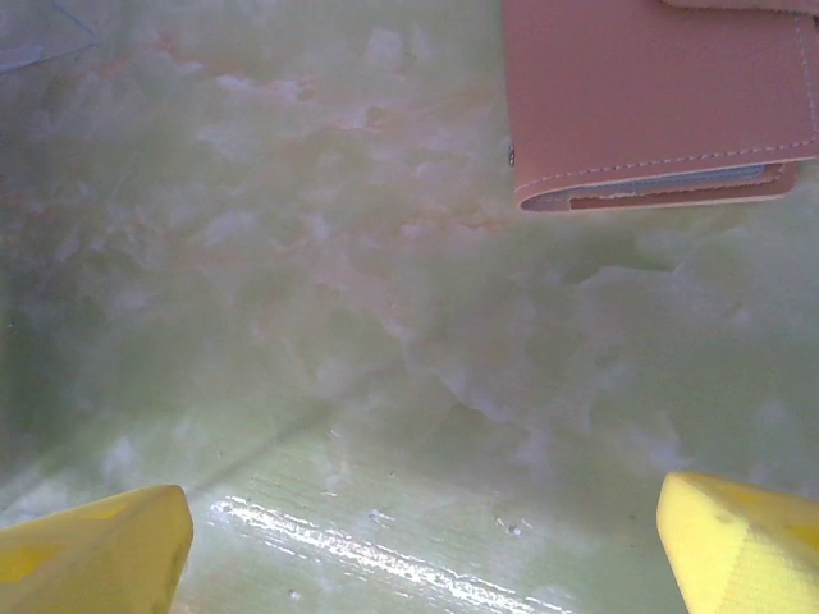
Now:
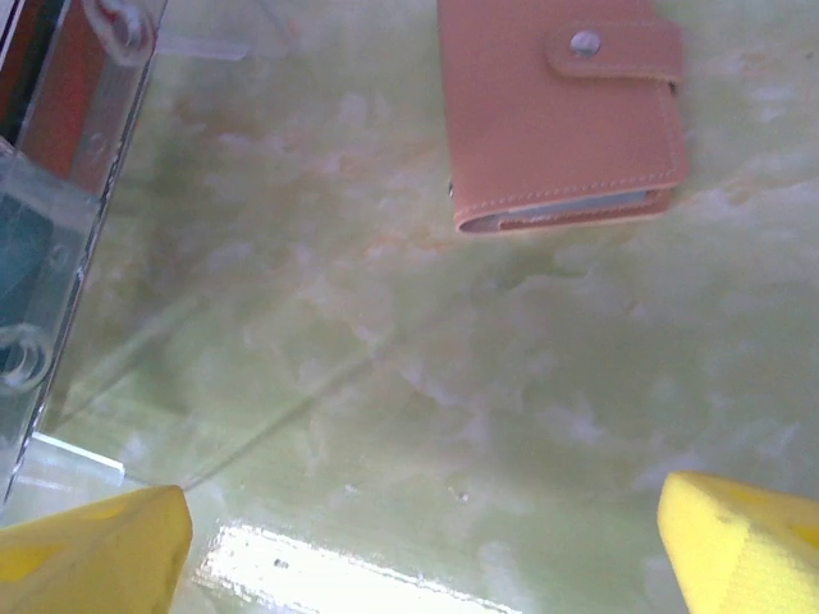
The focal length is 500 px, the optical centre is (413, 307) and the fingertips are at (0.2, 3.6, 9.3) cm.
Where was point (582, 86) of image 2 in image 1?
[695, 20]
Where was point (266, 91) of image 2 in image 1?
[277, 22]
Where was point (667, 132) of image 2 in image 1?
[808, 87]
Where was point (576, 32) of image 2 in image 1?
out of view
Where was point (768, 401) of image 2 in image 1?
out of view
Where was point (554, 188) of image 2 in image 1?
[651, 158]
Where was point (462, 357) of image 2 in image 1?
[517, 363]
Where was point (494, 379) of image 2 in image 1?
[556, 392]
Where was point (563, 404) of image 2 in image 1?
[642, 427]
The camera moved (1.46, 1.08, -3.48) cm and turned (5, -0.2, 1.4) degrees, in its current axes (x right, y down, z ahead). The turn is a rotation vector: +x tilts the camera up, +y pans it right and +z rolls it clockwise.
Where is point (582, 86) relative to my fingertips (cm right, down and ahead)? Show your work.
In image 1: (695, 20)
Lens distortion: small
Corrected for the turn = (695, 20) rotated by (-5, 0.2, -1.4) degrees = (678, 69)
Parallax in x = 678 - 582 = 96 px
Pixels from centre = 678 - 413 = 265 px
Depth = (focal length × move right - pixels from centre × move ahead) / parallax = (500 × 1.46 - 265 × (-3.48)) / 96 = (730 - (-922.2)) / 96 = 1652.2 / 96 = 17.2 cm
Right of the camera = (x - centre x) × depth / focal length = (582 - 413) × 17.2 / 500 = 5.8 cm
Down from the camera = (y - centre y) × depth / focal length = (86 - 307) × 17.2 / 500 = -7.6 cm
Offset = (right, down, depth) - fingertips = (5.8, -7.6, 17.2) - (0.2, 3.6, 9.3) = (5.6, -11.2, 7.9) cm
Would the fingertips close on that exact spot? no
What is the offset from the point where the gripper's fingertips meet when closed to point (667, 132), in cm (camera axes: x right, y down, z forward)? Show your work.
In image 1: (808, 87)
Lens distortion: small
Corrected for the turn = (808, 87) rotated by (-5, 0.2, -1.4) degrees = (792, 128)
Parallax in x = 792 - 667 = 125 px
Pixels from centre = 792 - 413 = 379 px
Depth = (focal length × move right - pixels from centre × move ahead) / parallax = (500 × 1.46 - 379 × (-3.48)) / 125 = (730 - (-1318.92)) / 125 = 2048.92 / 125 = 16.4 cm
Right of the camera ≈ 8.5 cm
Down from the camera ≈ -5.8 cm
Offset = (right, down, depth) - fingertips = (8.5, -5.8, 16.4) - (0.2, 3.6, 9.3) = (8.3, -9.4, 7.1) cm
Would the fingertips close on that exact spot? no
